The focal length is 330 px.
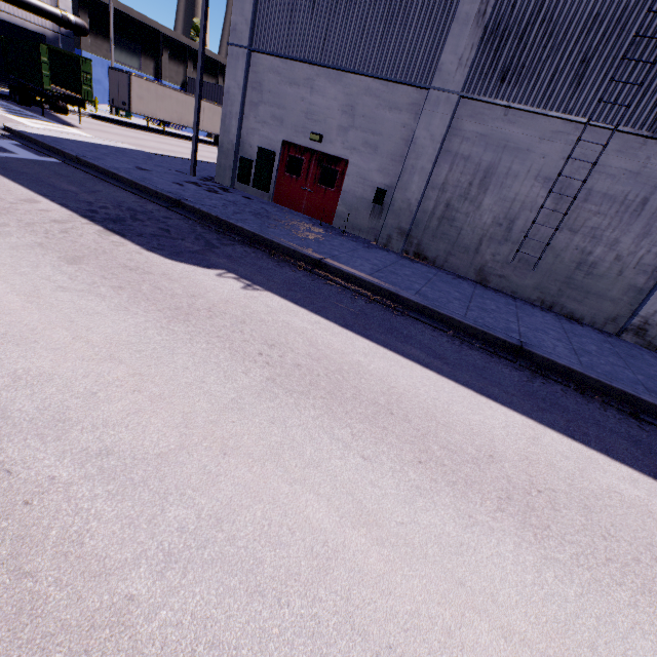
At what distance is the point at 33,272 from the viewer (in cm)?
484

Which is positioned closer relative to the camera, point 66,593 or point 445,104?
point 66,593

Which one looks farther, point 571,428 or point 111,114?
point 111,114

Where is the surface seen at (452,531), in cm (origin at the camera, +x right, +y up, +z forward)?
(113, -185, 300)

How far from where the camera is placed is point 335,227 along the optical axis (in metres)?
12.9

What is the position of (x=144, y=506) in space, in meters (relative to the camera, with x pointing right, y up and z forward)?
(-1.39, -1.34, 2.48)

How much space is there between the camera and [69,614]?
1879 millimetres

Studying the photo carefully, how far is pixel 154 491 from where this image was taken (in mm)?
2598

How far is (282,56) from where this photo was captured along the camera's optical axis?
1159cm

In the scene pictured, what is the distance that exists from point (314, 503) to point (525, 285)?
10.5 m

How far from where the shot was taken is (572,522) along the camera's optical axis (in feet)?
11.4

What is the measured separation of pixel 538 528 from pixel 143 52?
58.6m

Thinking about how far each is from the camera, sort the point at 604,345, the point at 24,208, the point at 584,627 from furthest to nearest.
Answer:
the point at 604,345 → the point at 24,208 → the point at 584,627

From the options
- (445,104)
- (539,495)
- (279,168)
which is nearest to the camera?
(539,495)

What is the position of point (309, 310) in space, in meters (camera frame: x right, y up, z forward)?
(-0.36, 0.34, 6.26)

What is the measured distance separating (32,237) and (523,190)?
39.6ft

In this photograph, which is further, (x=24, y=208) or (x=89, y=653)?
(x=24, y=208)

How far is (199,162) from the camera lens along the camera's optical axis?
18.8 meters

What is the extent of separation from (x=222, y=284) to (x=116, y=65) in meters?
51.0

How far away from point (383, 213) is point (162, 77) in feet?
164

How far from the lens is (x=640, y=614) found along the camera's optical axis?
9.17 feet

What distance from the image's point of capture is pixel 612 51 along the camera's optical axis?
27.0 feet

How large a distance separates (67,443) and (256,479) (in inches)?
62.7
